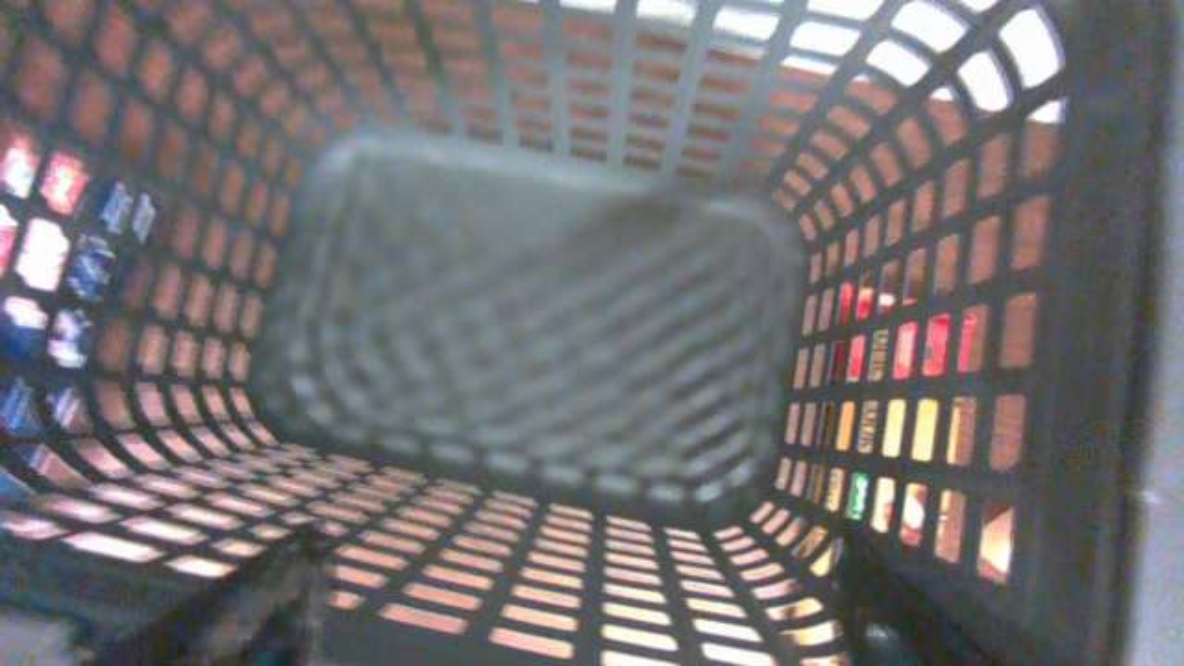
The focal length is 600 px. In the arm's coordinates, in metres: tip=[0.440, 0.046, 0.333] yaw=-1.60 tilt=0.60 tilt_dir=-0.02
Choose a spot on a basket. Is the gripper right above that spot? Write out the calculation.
Basket: pixel (618, 298)
Going straight down, the gripper lands at: (590, 463)
Offset right in the picture ~ 0.019 m
Offset up in the picture ~ 0.113 m
Picture right, in the arm's axes = (cos(yaw), sin(yaw)) = (cos(-1.60), sin(-1.60)) = (-0.029, -1.000)
Picture up, in the arm's axes = (-sin(yaw), cos(yaw)) = (1.000, -0.029)
Move = offset right * picture right + offset up * picture up = 0.019 * (-0.029, -1.000) + 0.113 * (1.000, -0.029) = (0.112, -0.022) m
Goal = tip + move = (0.440, 0.046) + (0.112, -0.022) = (0.552, 0.024) m
Distance to move = sqrt(0.112**2 + (-0.022)**2) = 0.114 m
Lined up (within 0.02 m)? 0.114 >= 0.02, so no
